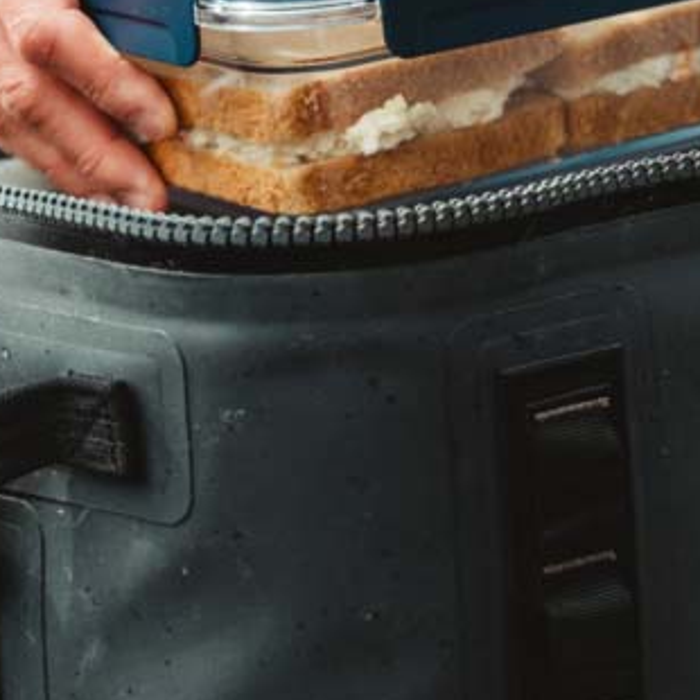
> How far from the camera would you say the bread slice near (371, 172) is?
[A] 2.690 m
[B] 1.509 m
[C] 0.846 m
C
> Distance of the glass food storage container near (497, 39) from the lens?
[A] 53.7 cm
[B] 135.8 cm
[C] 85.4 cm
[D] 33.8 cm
C
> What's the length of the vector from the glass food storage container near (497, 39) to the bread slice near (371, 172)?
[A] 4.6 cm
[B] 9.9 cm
A
